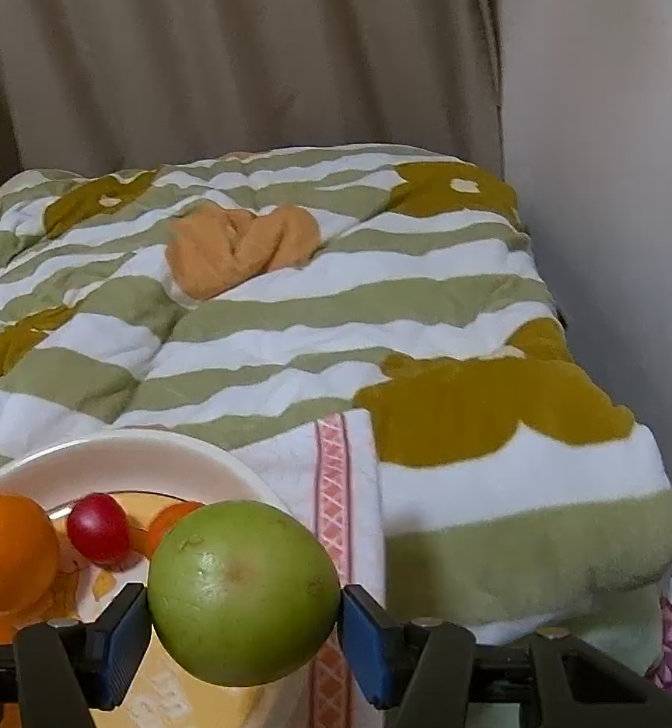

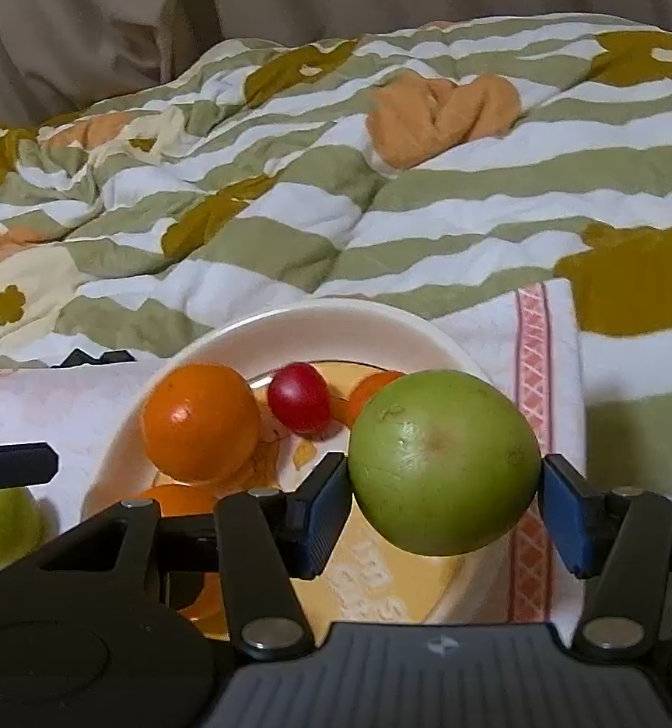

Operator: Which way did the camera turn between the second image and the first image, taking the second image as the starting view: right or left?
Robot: right
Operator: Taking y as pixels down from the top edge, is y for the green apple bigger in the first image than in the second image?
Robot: yes
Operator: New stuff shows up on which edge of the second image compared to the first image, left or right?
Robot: left
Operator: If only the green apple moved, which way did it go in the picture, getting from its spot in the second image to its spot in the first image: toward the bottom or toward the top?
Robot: toward the bottom
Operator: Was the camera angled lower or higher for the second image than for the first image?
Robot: lower
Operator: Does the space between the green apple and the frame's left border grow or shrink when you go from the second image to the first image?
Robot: shrink
